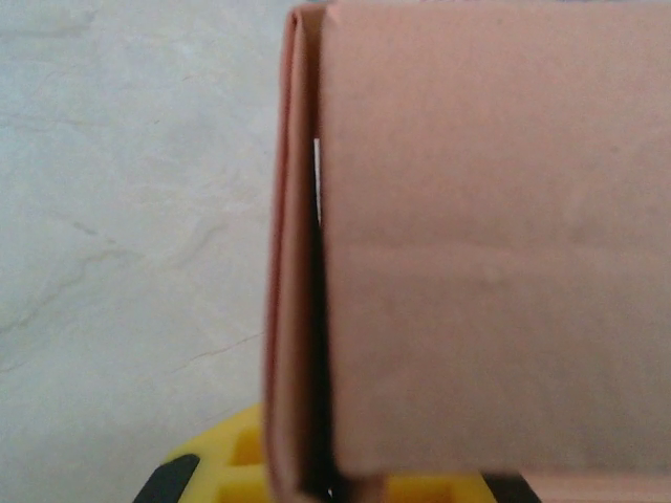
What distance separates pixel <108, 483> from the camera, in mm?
roughly 146mm
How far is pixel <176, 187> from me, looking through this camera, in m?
roughly 0.218m
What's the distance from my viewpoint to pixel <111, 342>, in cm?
roughly 16.6cm
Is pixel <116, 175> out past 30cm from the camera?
no
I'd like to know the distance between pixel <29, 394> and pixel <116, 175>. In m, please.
roughly 0.104m
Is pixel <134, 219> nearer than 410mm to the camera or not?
yes
